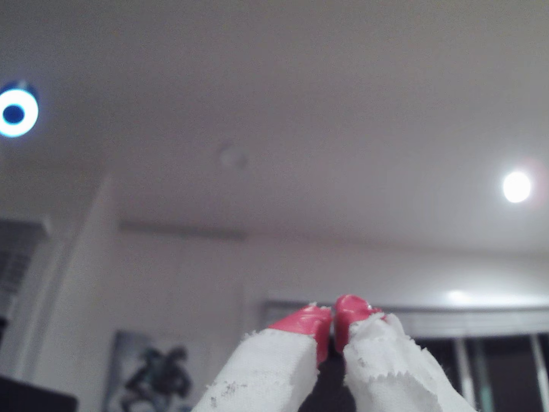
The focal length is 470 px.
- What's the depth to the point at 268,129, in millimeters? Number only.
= 1416
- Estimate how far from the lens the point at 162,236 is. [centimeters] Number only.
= 179.5
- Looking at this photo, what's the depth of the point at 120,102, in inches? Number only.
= 54.4
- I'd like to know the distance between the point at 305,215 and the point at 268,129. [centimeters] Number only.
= 39.8
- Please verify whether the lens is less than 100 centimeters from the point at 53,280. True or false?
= False.
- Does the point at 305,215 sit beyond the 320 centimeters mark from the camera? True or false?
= False.
